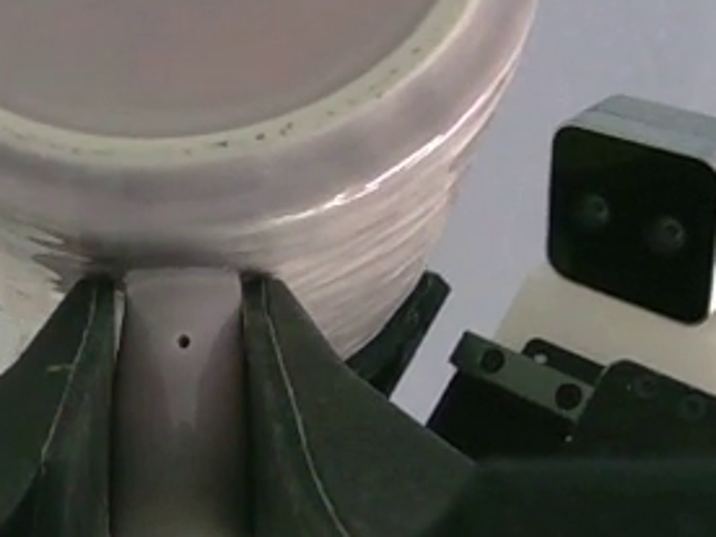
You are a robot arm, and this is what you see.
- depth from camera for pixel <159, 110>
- About 128 mm from the camera.
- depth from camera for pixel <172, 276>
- About 131 mm from the camera.
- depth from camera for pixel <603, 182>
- About 266 mm from the camera.
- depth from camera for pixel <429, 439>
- About 92 mm from the camera.
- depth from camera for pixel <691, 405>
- About 231 mm from the camera.
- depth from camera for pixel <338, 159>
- About 130 mm from the camera.
